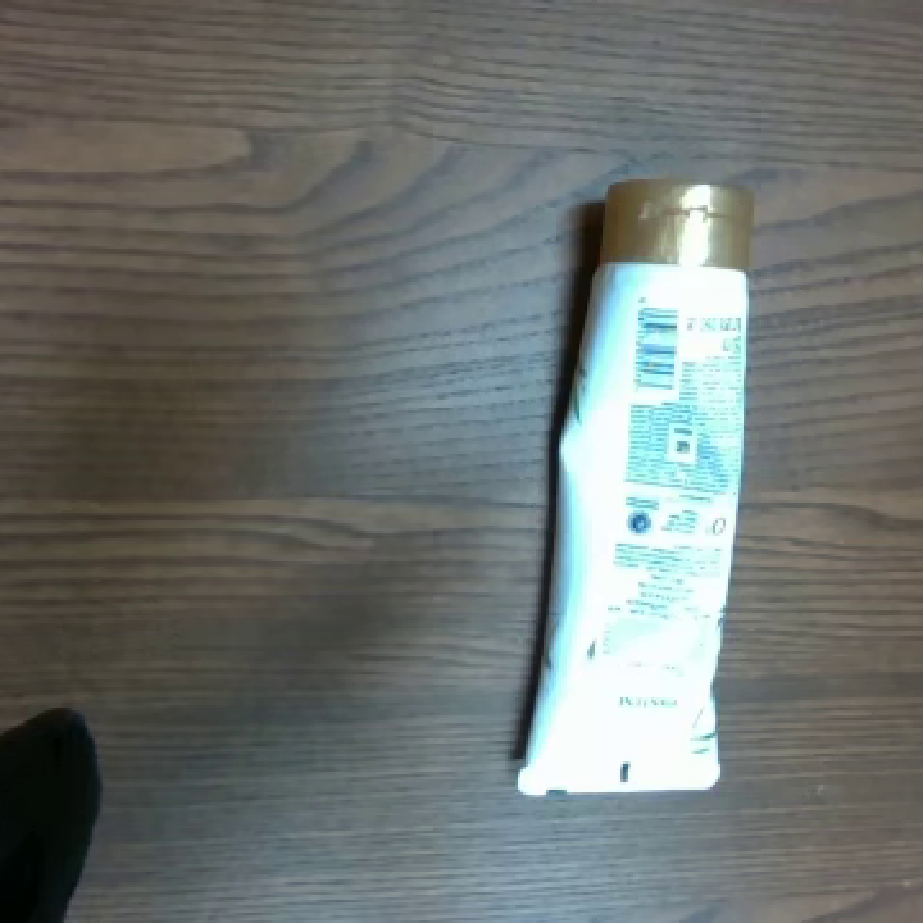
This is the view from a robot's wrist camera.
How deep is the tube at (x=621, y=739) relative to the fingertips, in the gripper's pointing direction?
Roughly 5.7 inches

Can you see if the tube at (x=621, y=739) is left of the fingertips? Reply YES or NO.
NO

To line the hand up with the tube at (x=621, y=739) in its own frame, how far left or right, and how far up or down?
1.4 inches to the right, 5.5 inches down

